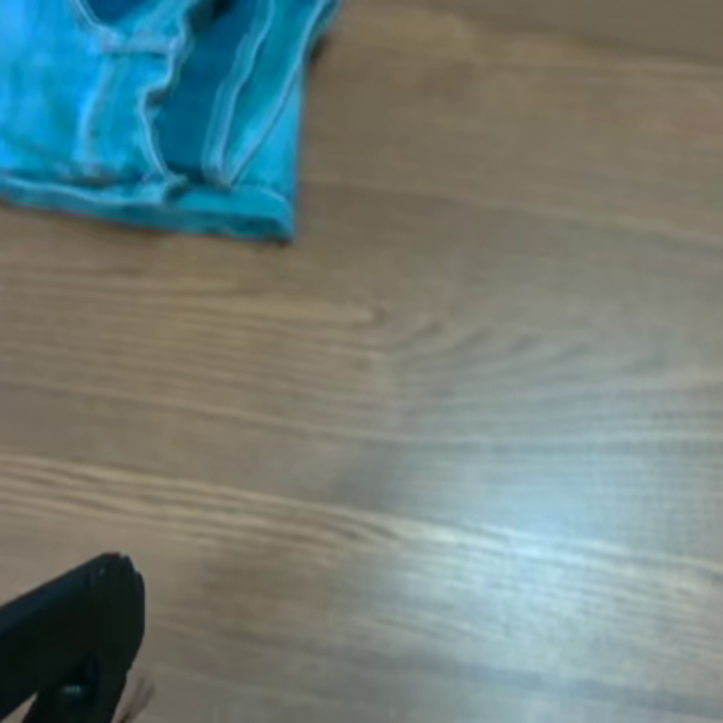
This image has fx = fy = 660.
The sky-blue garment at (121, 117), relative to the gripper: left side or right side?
left

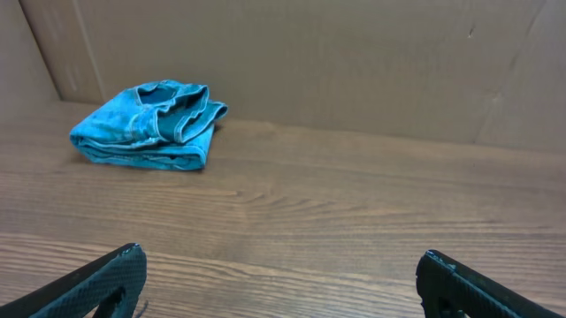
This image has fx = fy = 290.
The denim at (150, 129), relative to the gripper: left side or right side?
left

